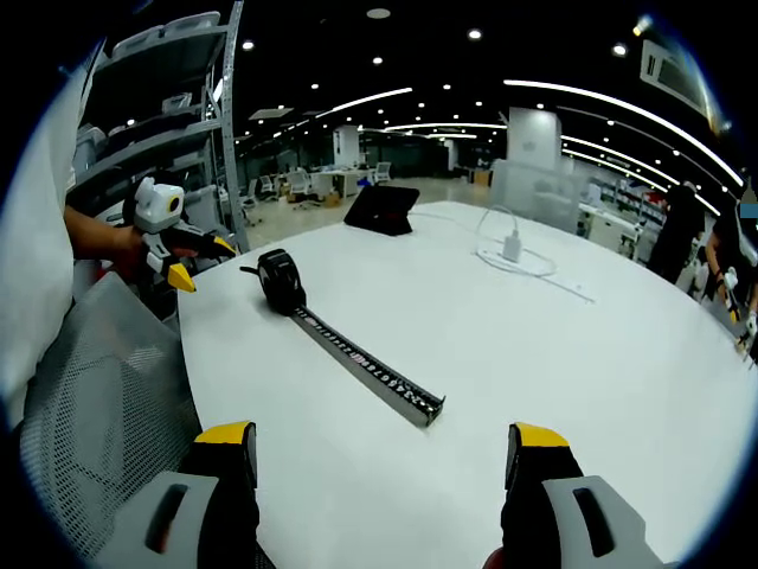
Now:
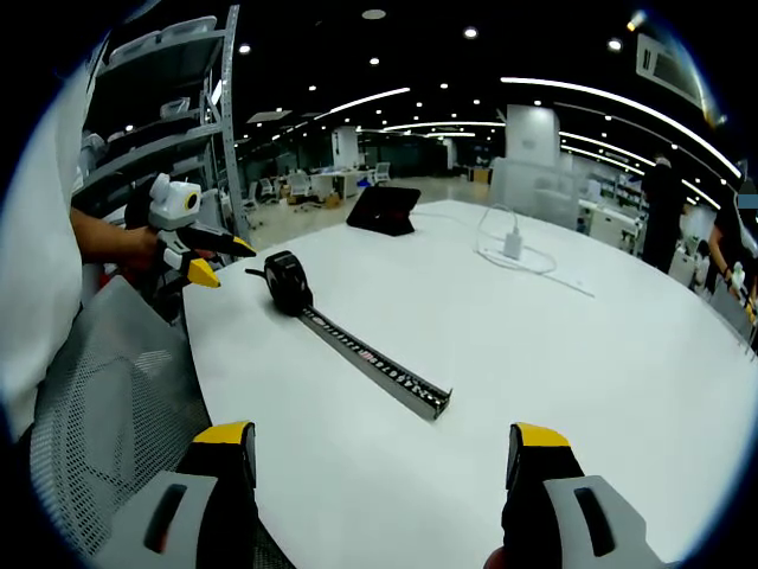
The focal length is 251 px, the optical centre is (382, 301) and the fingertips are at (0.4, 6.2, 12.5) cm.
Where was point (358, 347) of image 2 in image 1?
[350, 350]
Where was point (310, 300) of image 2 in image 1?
[304, 299]
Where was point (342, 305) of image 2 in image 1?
[336, 305]
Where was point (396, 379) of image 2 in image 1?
[388, 384]
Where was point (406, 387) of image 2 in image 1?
[398, 392]
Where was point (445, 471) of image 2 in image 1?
[437, 478]
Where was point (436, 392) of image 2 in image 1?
[429, 399]
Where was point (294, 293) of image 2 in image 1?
[287, 292]
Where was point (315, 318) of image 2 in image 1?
[308, 318]
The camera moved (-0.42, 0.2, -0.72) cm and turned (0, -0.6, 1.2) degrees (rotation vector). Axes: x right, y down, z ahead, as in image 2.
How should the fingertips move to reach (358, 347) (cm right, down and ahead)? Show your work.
In image 1: (350, 350)
Lens distortion: small
Corrected for the turn = (350, 350) rotated by (0, 0.6, -1.2) degrees = (354, 351)
Shift in x = 354 - 358 = -4 px, too small to triangulate
Depth by eye ~ 28.0 cm
Right of the camera = (x - centre x) * depth / focal length = (358 - 382) * 28.0 / 251 = -2.7 cm
Down from the camera = (y - centre y) * depth / focal length = (347 - 301) * 28.0 / 251 = 5.1 cm
Offset = (right, down, depth) - fingertips = (-2.7, 5.1, 28.0) - (0.4, 6.2, 12.5) = (-3.1, -1.1, 15.5) cm
Between the fingers? no
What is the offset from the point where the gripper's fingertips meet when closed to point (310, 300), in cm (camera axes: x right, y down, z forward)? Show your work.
In image 1: (304, 299)
Lens distortion: small
Corrected for the turn = (304, 299) rotated by (0, 0.6, -1.2) degrees = (307, 301)
Shift in x = 307 - 310 = -3 px, too small to triangulate
Depth by eye ~ 36.0 cm
Right of the camera ~ -10.6 cm
Down from the camera ~ -0.2 cm
Offset = (right, down, depth) - fingertips = (-10.6, -0.2, 36.0) - (0.4, 6.2, 12.5) = (-11.0, -6.4, 23.5) cm
Between the fingers? no
